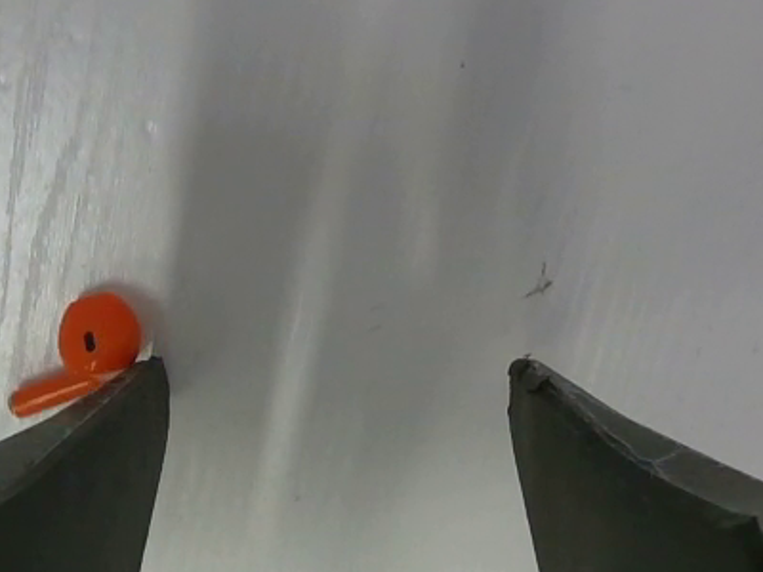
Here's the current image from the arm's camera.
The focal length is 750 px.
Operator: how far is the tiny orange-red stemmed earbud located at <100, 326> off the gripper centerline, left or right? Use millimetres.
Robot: left 46 millimetres
